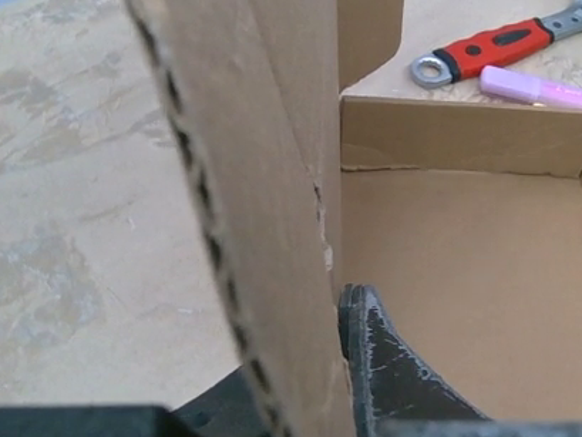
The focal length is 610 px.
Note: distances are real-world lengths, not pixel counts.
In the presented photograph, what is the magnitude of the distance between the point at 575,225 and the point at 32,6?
46.4 cm

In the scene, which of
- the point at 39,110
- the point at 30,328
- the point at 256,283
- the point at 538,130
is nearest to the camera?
the point at 256,283

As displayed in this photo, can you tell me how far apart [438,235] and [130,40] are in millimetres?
294

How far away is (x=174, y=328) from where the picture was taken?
1.215 ft

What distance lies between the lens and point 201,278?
388 millimetres

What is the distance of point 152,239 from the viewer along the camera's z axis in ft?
1.327

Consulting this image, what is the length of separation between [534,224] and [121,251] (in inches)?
10.65

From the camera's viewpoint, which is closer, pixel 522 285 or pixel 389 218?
pixel 522 285

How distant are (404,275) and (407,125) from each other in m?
0.102

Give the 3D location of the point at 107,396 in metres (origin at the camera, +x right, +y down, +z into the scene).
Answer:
(-0.097, 0.096, 0.350)

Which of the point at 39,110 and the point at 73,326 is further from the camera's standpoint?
the point at 39,110

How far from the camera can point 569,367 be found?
34.1 cm

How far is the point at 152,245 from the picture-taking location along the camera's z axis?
402mm

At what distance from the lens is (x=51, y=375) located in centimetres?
35.7

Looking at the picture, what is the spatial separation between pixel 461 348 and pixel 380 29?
196 mm

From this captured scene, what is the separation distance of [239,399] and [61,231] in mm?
350

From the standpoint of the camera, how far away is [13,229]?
410 mm

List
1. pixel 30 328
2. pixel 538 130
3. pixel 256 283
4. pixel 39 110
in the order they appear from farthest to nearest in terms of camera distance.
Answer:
1. pixel 39 110
2. pixel 538 130
3. pixel 30 328
4. pixel 256 283

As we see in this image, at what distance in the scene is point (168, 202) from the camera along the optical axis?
419 millimetres

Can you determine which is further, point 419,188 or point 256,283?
point 419,188

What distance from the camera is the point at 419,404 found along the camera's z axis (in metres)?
0.081

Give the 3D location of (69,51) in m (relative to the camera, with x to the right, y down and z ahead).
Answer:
(-0.170, -0.130, 0.500)

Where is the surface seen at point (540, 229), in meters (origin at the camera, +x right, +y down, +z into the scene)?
(0.169, 0.008, 0.397)
